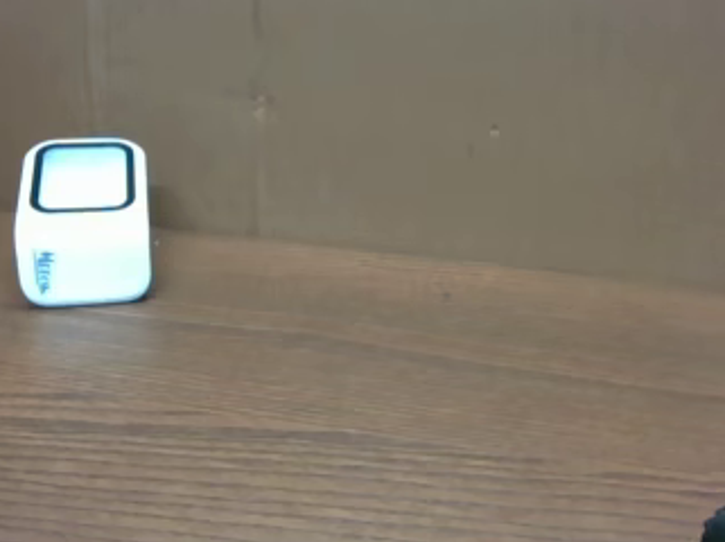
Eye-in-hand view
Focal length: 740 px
* **the white scanner at (x=86, y=220) measured width:** 9.0 centimeters
* **measured depth of the white scanner at (x=86, y=220):** 50.8 centimeters
